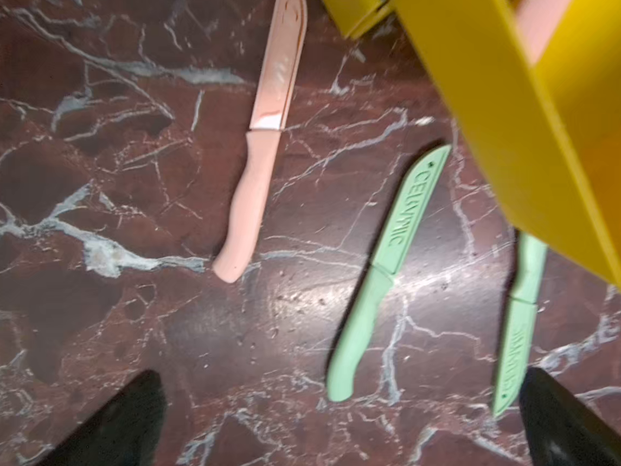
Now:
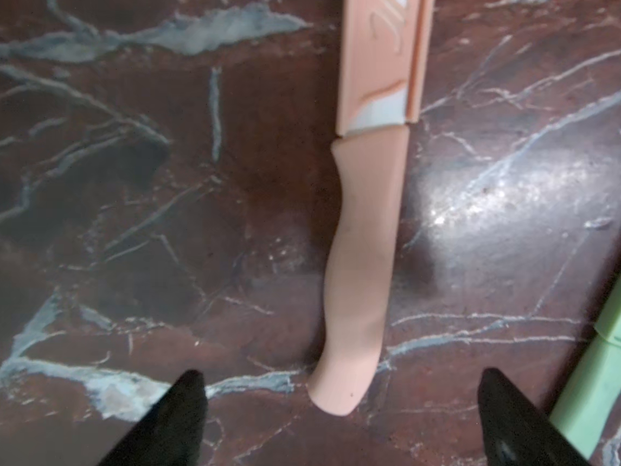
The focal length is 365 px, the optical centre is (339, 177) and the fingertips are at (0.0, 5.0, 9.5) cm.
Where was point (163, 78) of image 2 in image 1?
[178, 90]
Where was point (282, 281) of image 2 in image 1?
[210, 200]
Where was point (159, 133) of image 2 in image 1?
[169, 113]
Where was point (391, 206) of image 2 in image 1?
[269, 167]
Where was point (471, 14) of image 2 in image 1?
[312, 93]
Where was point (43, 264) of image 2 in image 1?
[89, 165]
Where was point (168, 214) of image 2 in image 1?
[162, 152]
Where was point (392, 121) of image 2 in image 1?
[273, 127]
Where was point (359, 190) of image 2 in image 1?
[255, 155]
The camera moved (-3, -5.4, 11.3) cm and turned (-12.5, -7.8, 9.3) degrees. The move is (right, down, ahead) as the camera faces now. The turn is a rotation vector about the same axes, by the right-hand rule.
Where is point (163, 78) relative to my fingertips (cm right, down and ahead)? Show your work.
Match in image 1: (178, 90)
Lens distortion: small, but non-square pixels can throw off triangulation
Depth: about 8.7 cm
Right of the camera: about -4.2 cm
Down from the camera: about -2.2 cm
From the fingertips = (right, down, depth) - fingertips = (-4.2, -2.2, 8.7) - (0.0, 5.0, 9.5) = (-4.2, -7.2, -0.8) cm
Between the fingers? no
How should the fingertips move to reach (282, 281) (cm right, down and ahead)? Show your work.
Match in image 1: (210, 200)
Lens distortion: small
Without the rotation = (210, 200) rotated by (12.5, 7.8, -9.3) degrees = (262, 137)
Disparity in y = 137 - 281 = -144 px
Pixels from centre = 137 - 177 = -40 px
Depth = (focal length * move down - pixels from centre * move ahead) / disparity = (365 * (-5.4) - (-40) * 11.3) / (-144) = (-1971 - (-452)) / (-144) = -1519 / (-144) = 10.5 cm
Right of the camera: about -1.7 cm
Down from the camera: about 2.8 cm
From the fingertips = (right, down, depth) - fingertips = (-1.7, 2.8, 10.5) - (0.0, 5.0, 9.5) = (-1.7, -2.2, 1.0) cm
Between the fingers? no
